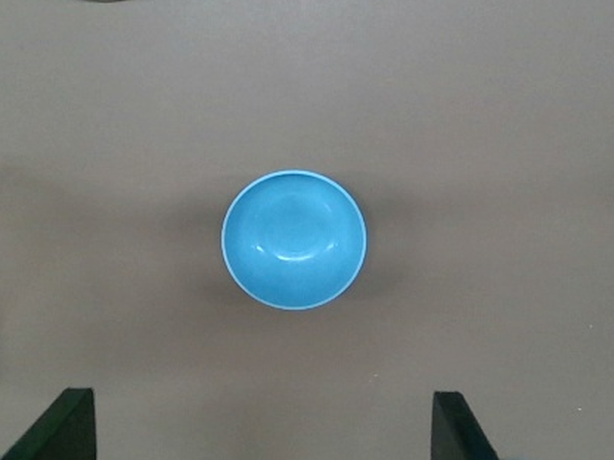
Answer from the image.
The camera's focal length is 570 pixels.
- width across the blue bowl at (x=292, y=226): 13.8cm
